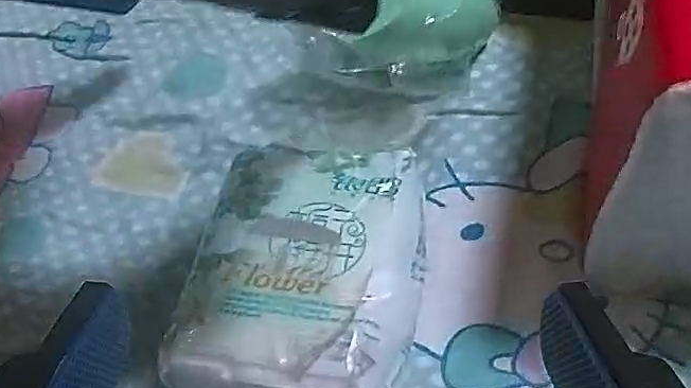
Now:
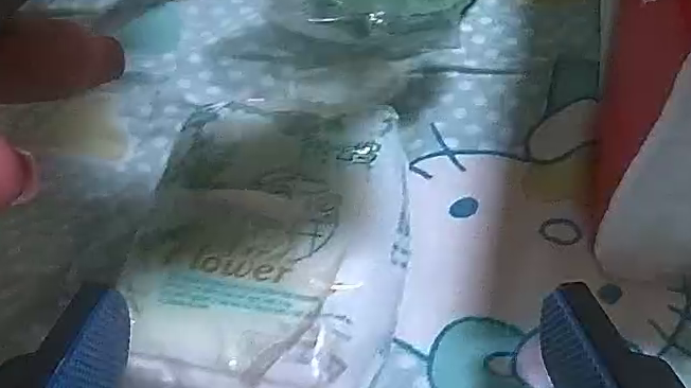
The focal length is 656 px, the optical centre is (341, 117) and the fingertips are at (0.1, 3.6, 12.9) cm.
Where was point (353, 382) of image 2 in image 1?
[380, 377]
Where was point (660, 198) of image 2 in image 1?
[632, 227]
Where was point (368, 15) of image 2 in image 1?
[389, 66]
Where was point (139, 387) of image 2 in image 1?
[200, 384]
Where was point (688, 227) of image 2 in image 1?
[659, 249]
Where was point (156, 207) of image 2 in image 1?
[212, 233]
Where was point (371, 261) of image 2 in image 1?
[394, 277]
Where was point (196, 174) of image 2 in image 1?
[247, 206]
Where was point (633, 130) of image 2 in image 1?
[608, 171]
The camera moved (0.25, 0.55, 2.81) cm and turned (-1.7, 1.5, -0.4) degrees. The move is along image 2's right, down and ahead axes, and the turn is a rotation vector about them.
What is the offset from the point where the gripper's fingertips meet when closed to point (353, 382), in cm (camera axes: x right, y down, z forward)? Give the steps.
Match in image 1: (380, 377)
Lens distortion: noticeable, but triangulation still works here
With the camera's turn undone = (380, 377) rotated by (1.7, -1.5, 0.4) degrees = (361, 355)
Shift in y = 355 − 382 = -27 px
Pixels from centre = 355 − 117 = 238 px
Depth = (focal length × move down − pixels from centre × move ahead) / shift = (656 × 0.55 − 238 × 2.81) / (-27) = (360.8 − 668.78) / (-27) = -307.98 / (-27) = 11.4 cm
Right of the camera ≈ 0.2 cm
Down from the camera ≈ 4.9 cm
Offset = (right, down, depth) − fingertips = (0.2, 4.9, 11.4) − (0.1, 3.6, 12.9) = (0.1, 1.3, -1.5) cm
If I closed now, would that point be between the fingertips? yes
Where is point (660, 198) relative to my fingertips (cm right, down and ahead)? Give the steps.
Match in image 1: (632, 227)
Lens distortion: noticeable, but triangulation still works here
With the camera's turn undone = (632, 227) rotated by (1.7, -1.5, 0.4) degrees = (610, 208)
Shift in x = 610 − 660 = -50 px
Pixels from centre = 610 − 341 = 269 px
Depth = (focal length × move right − pixels from centre × move ahead) / shift = (656 × 0.25 − 269 × 2.81) / (-50) = (164 − 755.89) / (-50) = -591.89 / (-50) = 11.8 cm
Right of the camera ≈ 6.3 cm
Down from the camera ≈ 1.6 cm
Offset = (right, down, depth) − fingertips = (6.3, 1.6, 11.8) − (0.1, 3.6, 12.9) = (6.2, -2.0, -1.1) cm
If I closed now, would that point be between the fingertips? no
